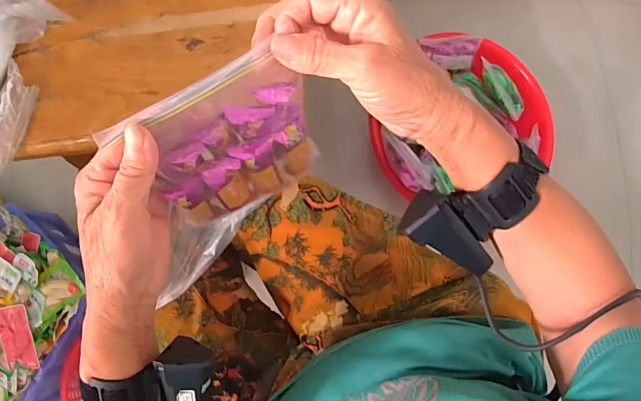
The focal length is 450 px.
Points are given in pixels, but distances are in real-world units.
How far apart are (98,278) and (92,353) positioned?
6.4 cm

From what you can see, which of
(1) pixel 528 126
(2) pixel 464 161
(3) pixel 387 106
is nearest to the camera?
(3) pixel 387 106

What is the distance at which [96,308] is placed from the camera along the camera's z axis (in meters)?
0.251

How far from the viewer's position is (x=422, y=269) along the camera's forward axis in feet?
1.483

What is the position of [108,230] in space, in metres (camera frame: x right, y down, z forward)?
(-0.121, 0.018, 0.236)

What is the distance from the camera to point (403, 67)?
25.0 centimetres

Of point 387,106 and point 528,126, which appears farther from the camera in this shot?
point 528,126

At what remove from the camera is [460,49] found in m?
0.839

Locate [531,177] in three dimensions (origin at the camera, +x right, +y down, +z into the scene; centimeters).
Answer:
(14.4, -1.4, 27.7)

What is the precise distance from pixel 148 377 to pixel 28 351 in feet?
2.119

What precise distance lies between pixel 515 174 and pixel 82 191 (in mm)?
279

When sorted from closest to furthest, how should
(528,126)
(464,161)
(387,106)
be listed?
(387,106) → (464,161) → (528,126)

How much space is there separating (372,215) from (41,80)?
0.484 m

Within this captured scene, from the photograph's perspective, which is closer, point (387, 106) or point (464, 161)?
point (387, 106)

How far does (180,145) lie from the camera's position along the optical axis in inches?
10.83

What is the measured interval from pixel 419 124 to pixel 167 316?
327mm

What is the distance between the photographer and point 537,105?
2.603 ft

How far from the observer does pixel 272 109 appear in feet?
0.955

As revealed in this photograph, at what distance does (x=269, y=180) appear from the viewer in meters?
0.337

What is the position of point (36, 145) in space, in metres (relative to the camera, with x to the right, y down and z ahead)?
(-0.375, -0.075, 0.506)

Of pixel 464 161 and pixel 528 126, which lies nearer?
pixel 464 161

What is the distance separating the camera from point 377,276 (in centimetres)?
45.1

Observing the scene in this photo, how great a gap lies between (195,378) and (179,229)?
0.702 ft
